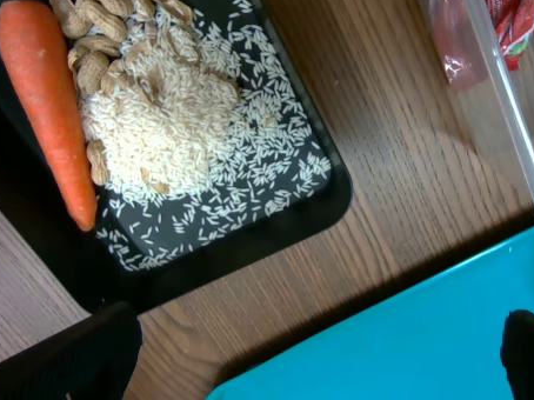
Operator: left or right of the gripper, the red wrapper seen at (507,11)?
Robot: right
Operator: Estimate how far the black tray seen at (311,200) sits to the left or right of the gripper tips. In millimeters, please.
Robot: left: 7 millimeters
Operator: Tell me the gap between the fingertips and the carrot seen at (49,106). In millimeters, please.
Robot: 207 millimeters
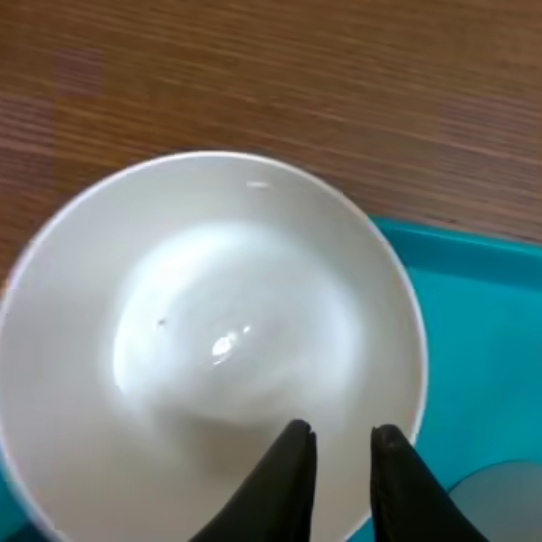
Operator: left or right of the gripper, the teal tray seen at (524,347)?
Robot: right
Operator: Estimate how far the white bowl seen at (200,347) sits to the left or right of the gripper tips. In millimeters, please.
Robot: left: 50 millimeters
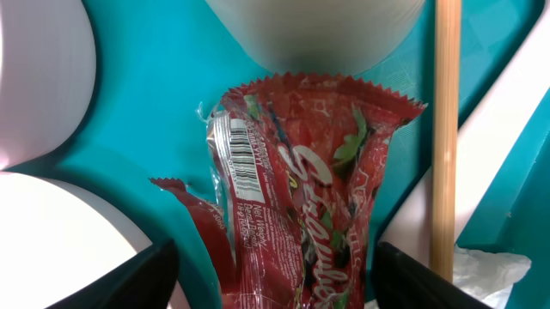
Operator: left or right of the gripper, the thin wooden stick seen at (445,129)?
Robot: right
